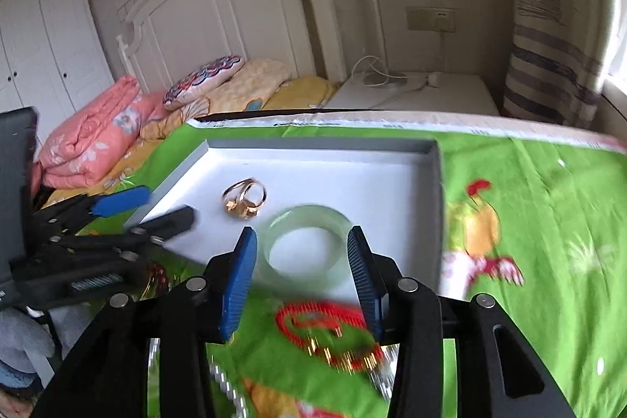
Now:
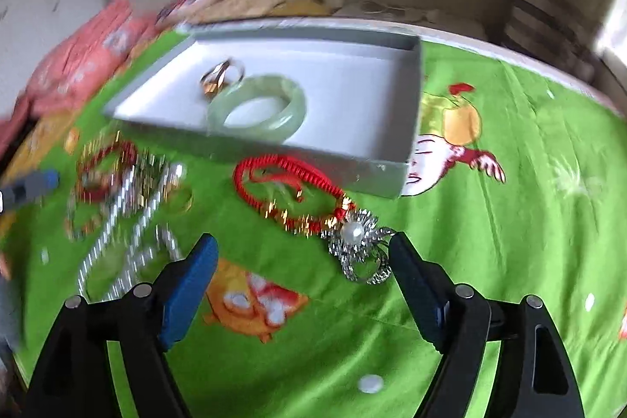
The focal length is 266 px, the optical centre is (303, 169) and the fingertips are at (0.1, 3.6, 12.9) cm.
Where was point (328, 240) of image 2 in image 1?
[369, 373]
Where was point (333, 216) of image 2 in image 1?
[371, 354]
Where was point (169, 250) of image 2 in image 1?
[224, 392]
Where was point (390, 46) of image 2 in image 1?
[407, 150]
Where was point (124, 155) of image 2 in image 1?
[156, 281]
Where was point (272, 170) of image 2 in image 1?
[313, 315]
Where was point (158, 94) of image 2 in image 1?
[179, 206]
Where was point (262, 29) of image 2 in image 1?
[279, 132]
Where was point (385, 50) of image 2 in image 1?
[403, 155]
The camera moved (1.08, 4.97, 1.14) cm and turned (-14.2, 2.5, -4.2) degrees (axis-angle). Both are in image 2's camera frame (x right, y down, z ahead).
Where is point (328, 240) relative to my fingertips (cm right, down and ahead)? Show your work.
Same point in image 1: (369, 373)
Lens distortion: too large to triangulate
Estimated depth ≈ 13.4 cm
Right of the camera = (x − centre x) × depth / focal length = (328 − 303) × 13.4 / 266 = 1.3 cm
Down from the camera = (y − centre y) × depth / focal length = (240 − 169) × 13.4 / 266 = 3.6 cm
Offset = (right, down, depth) − fingertips = (1.3, 3.6, 13.4) − (0.1, 3.6, 12.9) = (1.2, 0.0, 0.5) cm
Between the fingers? yes
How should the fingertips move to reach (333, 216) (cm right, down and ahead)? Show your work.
Same point in image 1: (371, 354)
Lens distortion: too large to triangulate
Estimated depth ≈ 13.6 cm
Right of the camera = (x − centre x) × depth / focal length = (333 − 303) × 13.6 / 266 = 1.5 cm
Down from the camera = (y − centre y) × depth / focal length = (216 − 169) × 13.6 / 266 = 2.4 cm
Offset = (right, down, depth) − fingertips = (1.5, 2.4, 13.6) − (0.1, 3.6, 12.9) = (1.4, -1.2, 0.7) cm
Between the fingers? maybe
